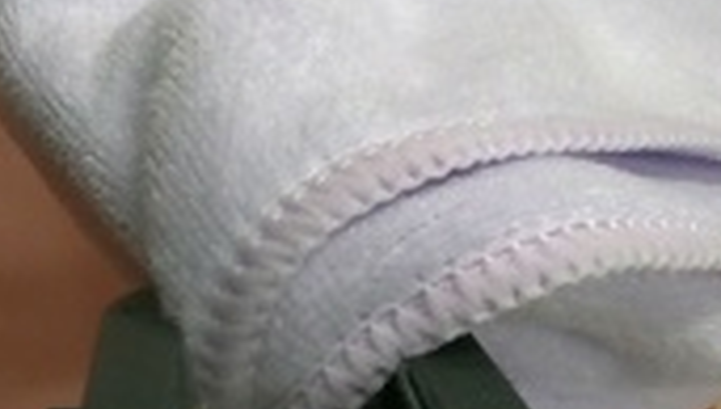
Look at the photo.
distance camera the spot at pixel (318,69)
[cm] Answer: 10.2 centimetres.
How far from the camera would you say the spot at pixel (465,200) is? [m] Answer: 0.097 metres.
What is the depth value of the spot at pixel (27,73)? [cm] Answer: 10.7 centimetres.
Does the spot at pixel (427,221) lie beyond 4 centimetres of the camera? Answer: Yes.
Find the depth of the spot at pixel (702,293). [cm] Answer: 10.7 centimetres.
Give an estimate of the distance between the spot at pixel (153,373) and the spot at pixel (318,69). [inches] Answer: 1.5 inches.
